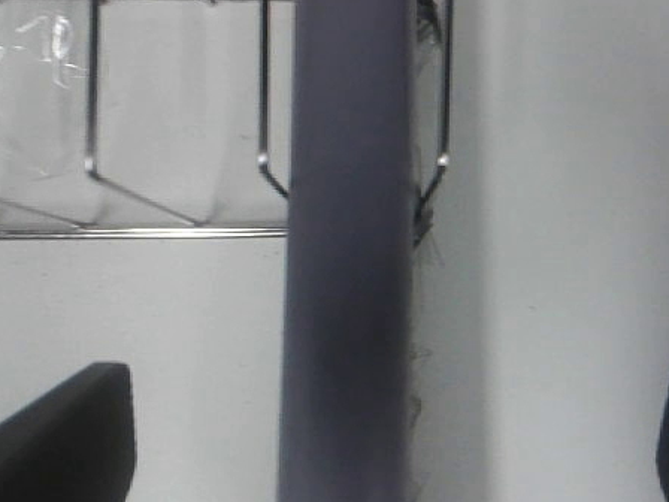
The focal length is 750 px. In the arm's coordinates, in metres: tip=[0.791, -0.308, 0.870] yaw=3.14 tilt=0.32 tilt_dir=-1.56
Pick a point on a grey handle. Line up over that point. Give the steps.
Grey handle: at (348, 262)
Where the gripper would land: (395, 365)
Gap right in the picture: about -0.010 m
Gap up in the picture: about 0.021 m
Picture right, in the arm's axes = (cos(yaw), sin(yaw)) = (cos(3.14), sin(3.14)) = (-1.000, 0.002)
Picture up, in the arm's axes = (-sin(yaw), cos(yaw)) = (-0.002, -1.000)
Move = gap right * picture right + gap up * picture up = -0.010 * (-1.000, 0.002) + 0.021 * (-0.002, -1.000) = (0.010, -0.021) m
Goal = tip + move = (0.791, -0.308) + (0.010, -0.021) = (0.801, -0.329) m
Distance to move = sqrt(0.010^2 + (-0.021)^2) = 0.023 m
Lined up before the move (within 0.02 m)? 0.023 >= 0.02, so no
